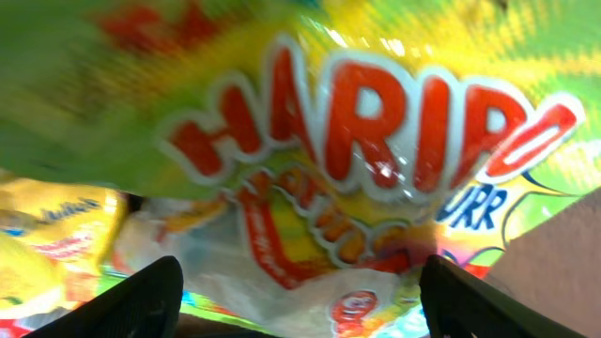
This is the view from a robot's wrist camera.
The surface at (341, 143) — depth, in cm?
6.4 centimetres

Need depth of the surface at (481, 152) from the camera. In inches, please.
2.6 inches

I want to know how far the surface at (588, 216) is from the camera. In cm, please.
9.5 centimetres

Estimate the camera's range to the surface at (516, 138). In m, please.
0.068 metres

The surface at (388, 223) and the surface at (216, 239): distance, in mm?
50 millimetres

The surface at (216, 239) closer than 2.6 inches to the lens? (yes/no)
no

